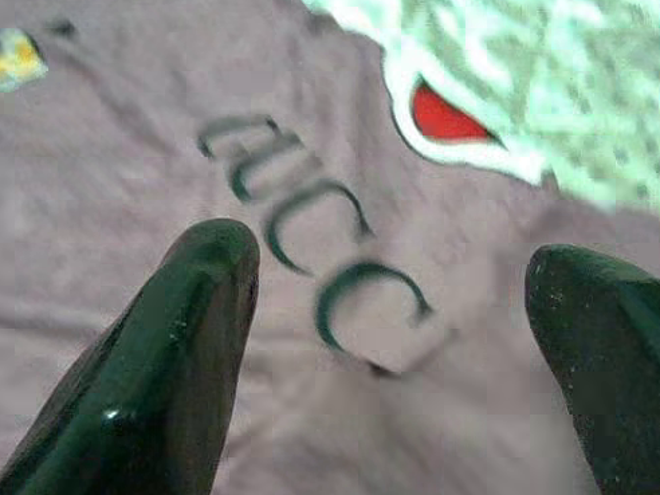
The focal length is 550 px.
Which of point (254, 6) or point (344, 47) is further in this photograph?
point (254, 6)

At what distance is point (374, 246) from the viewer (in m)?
0.213

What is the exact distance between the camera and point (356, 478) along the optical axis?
0.160 metres

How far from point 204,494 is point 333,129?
0.205 meters

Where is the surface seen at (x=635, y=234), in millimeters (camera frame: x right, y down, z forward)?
(125, -5, 215)

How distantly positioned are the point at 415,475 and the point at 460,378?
0.031 m

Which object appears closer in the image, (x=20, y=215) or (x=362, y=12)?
(x=20, y=215)

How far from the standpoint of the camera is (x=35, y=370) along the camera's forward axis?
0.232 meters

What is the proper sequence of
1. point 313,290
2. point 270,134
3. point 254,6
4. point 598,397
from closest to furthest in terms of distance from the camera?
1. point 598,397
2. point 313,290
3. point 270,134
4. point 254,6

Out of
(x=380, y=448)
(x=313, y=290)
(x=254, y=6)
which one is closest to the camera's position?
(x=380, y=448)

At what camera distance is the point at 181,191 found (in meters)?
0.271

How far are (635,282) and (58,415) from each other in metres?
0.075

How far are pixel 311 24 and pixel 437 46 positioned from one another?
83 mm

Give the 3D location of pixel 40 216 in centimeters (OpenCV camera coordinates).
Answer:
(-15.9, -1.7, 30.8)

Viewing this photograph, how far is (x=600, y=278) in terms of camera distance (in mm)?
78

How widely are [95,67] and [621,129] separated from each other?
0.374 m

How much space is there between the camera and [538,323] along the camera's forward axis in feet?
0.325

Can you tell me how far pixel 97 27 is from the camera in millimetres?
478

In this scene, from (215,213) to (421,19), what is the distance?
0.223 meters

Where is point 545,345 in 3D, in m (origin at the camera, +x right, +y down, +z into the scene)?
(0.039, 0.018, 0.097)

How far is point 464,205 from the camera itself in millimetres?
211

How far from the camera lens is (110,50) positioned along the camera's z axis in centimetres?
43.6

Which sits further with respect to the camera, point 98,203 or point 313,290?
point 98,203
